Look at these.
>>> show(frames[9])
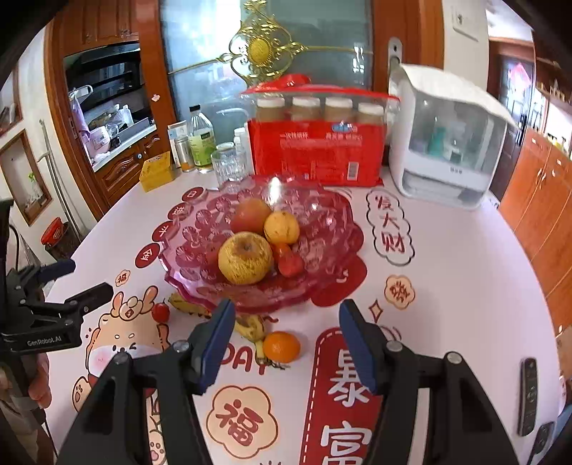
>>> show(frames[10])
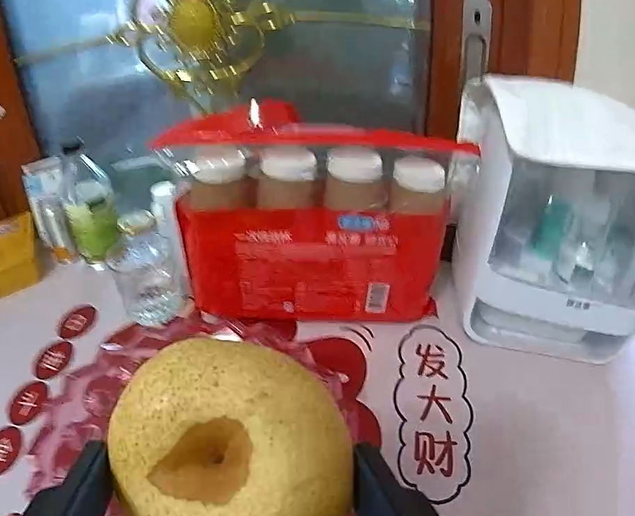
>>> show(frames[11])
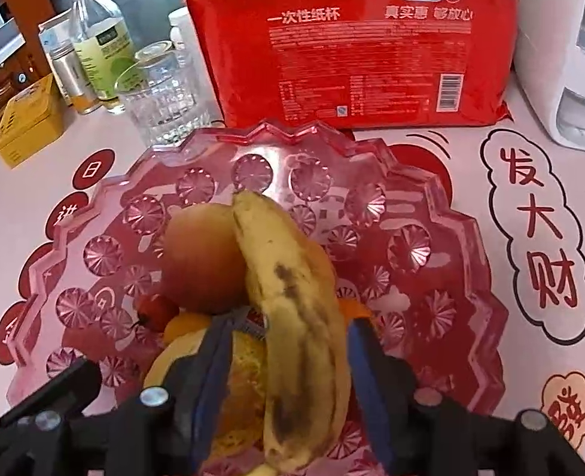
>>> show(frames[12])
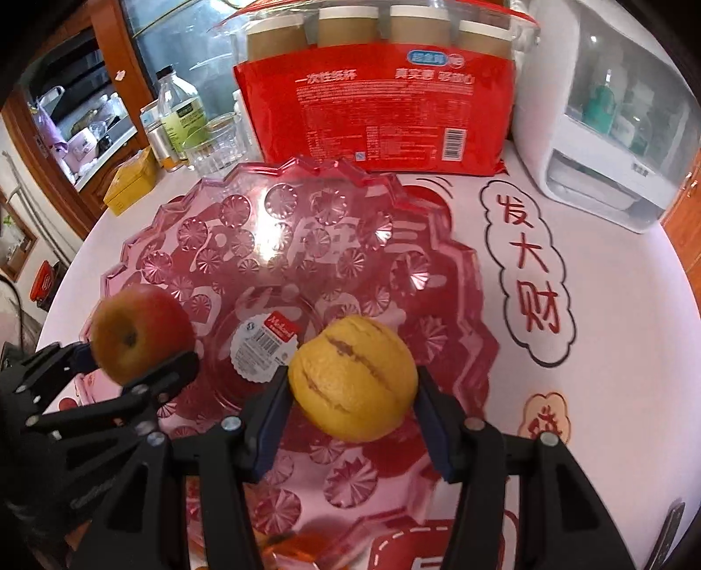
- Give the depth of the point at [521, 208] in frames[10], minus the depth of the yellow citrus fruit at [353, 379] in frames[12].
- 12.5 inches
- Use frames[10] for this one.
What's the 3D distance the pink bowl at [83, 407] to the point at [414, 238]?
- roughly 14.3 inches
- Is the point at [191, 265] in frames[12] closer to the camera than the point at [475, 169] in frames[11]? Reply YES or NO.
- YES
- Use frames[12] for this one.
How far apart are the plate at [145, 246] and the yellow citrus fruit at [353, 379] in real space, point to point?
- roughly 8.4 inches
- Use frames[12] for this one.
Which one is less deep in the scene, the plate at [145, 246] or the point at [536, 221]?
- the plate at [145, 246]
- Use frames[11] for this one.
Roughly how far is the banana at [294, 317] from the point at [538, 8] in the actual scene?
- roughly 14.1 inches
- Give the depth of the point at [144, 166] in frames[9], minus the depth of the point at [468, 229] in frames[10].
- 4.1 inches
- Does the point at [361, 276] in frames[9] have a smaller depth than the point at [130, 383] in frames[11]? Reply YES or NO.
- NO
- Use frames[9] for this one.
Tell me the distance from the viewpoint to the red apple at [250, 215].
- roughly 12.7 inches
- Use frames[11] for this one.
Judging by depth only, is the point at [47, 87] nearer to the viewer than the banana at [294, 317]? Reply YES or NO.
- NO
